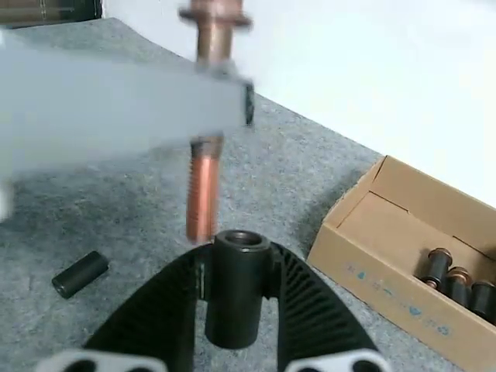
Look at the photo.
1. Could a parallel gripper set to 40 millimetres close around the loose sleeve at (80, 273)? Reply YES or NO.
YES
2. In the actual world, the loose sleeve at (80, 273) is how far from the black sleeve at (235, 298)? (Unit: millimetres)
approx. 174 millimetres
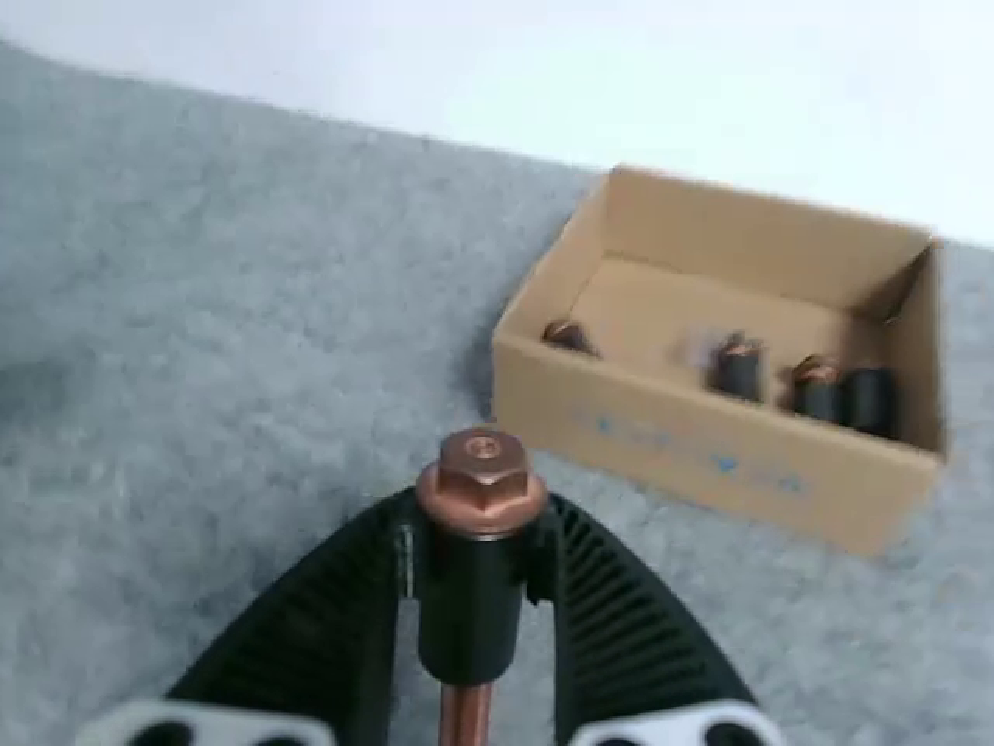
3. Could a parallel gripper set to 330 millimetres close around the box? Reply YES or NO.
YES
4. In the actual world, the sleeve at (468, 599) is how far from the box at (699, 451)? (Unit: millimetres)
approx. 142 millimetres
